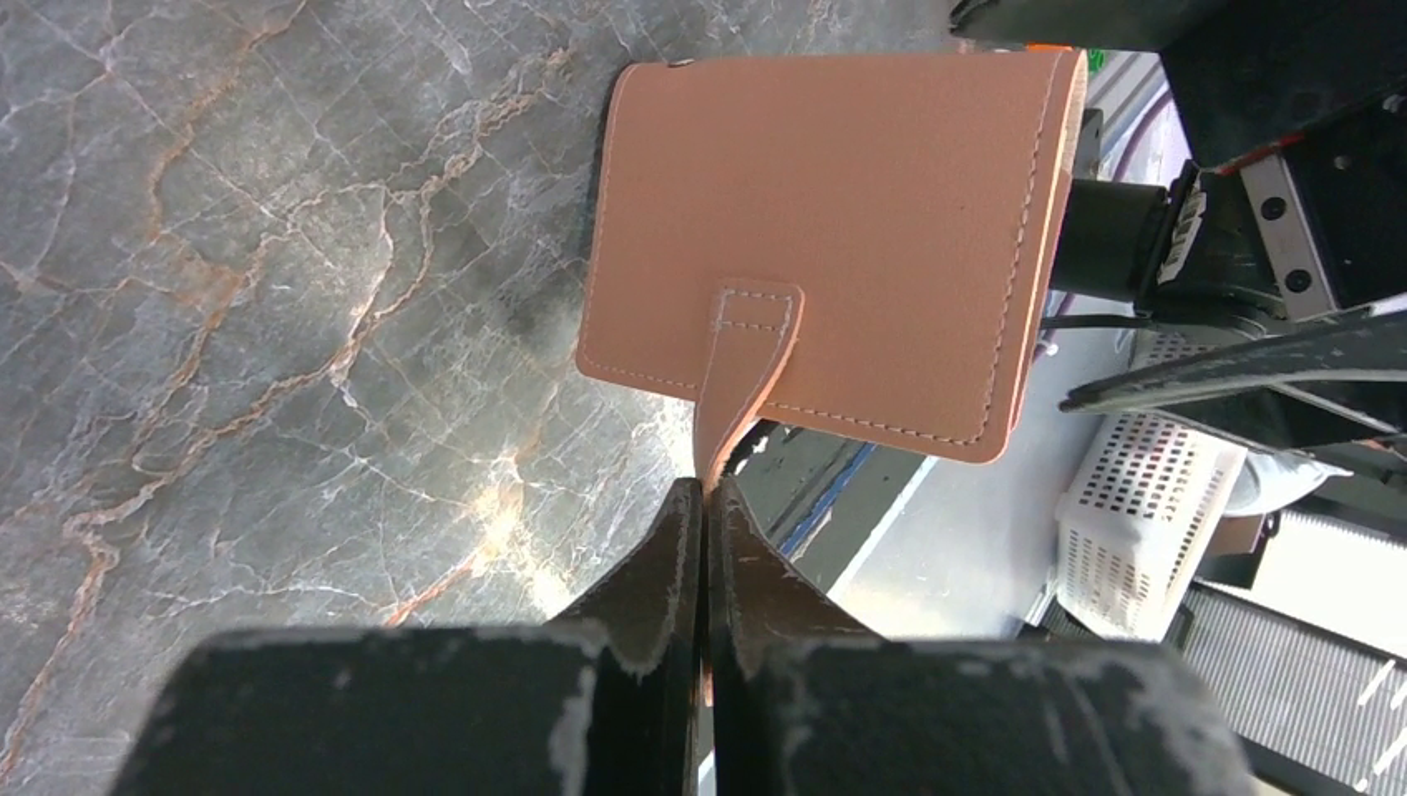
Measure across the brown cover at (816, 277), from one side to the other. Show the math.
True size ≈ 7.4 cm
Opposite edges: (793, 422), (853, 56)
Apparent size = √((853 − 793)² + (422 − 56)²) = 371 px
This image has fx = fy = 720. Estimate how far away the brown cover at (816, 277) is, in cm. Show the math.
Distance = focal length × true size ÷ apparent size = 720 × 7.4 ÷ 371 = 14.4 cm
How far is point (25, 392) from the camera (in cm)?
11.1
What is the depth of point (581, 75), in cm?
16.9
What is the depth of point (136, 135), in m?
0.112
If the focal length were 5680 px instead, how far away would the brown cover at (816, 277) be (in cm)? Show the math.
Distance = focal length × true size ÷ apparent size = 5680 × 7.4 ÷ 371 = 113.3 cm
